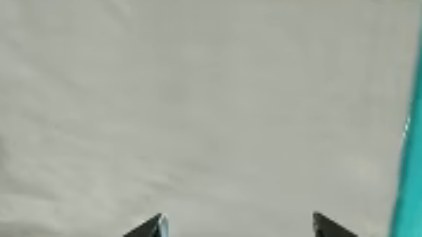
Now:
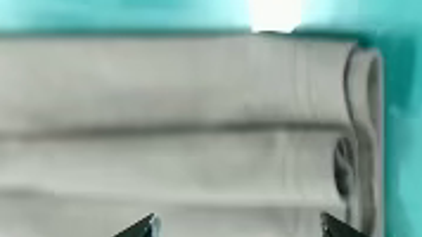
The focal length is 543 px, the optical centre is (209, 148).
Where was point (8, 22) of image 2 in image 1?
out of view
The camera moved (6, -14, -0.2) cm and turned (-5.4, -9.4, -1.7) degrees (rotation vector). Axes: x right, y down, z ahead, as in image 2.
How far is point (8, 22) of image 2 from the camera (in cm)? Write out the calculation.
Match in image 1: out of view, so can't triangulate
Depth by eye ≈ 32.5 cm
